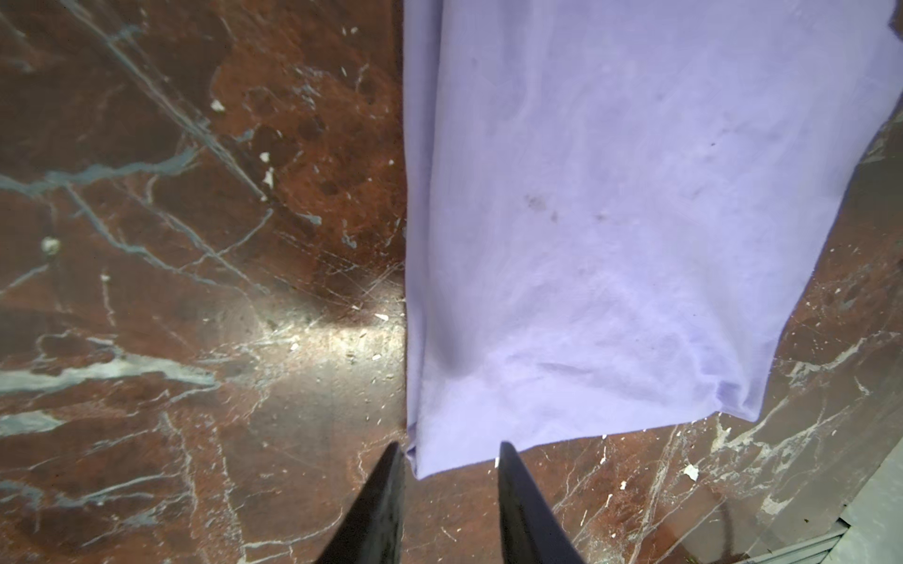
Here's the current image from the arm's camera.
- Euclidean distance to the lavender cloth at column 635, row 145 from fingertips: 12 centimetres
